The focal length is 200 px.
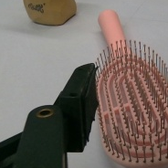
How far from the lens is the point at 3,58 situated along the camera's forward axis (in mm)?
292

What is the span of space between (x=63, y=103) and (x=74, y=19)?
0.29 meters

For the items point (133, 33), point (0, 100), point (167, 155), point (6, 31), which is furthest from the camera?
point (6, 31)

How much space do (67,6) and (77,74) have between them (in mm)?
260

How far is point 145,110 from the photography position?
0.525 ft

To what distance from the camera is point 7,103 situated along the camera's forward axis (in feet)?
0.74

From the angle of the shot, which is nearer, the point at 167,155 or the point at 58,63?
the point at 167,155

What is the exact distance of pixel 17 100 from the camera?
224 millimetres

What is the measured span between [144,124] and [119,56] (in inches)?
3.33

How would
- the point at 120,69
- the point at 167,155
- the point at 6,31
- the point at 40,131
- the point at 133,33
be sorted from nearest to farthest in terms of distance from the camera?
the point at 40,131
the point at 167,155
the point at 120,69
the point at 133,33
the point at 6,31

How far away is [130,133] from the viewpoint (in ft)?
0.48

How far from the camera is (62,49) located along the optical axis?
10.96 inches

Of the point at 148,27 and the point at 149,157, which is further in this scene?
the point at 148,27

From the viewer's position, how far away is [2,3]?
467mm

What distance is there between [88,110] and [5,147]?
3.2cm

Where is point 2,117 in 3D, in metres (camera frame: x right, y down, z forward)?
(-0.078, 0.032, 0.212)

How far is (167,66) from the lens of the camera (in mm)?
209

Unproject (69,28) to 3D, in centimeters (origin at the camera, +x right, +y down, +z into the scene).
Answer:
(-2.1, -8.8, 32.0)

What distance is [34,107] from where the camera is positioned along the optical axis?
0.691 ft

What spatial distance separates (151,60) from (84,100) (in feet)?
0.55

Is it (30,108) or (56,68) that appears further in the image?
(56,68)

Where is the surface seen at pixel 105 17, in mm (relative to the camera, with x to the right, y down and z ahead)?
(29, -89, 263)

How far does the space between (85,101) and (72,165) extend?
0.10m
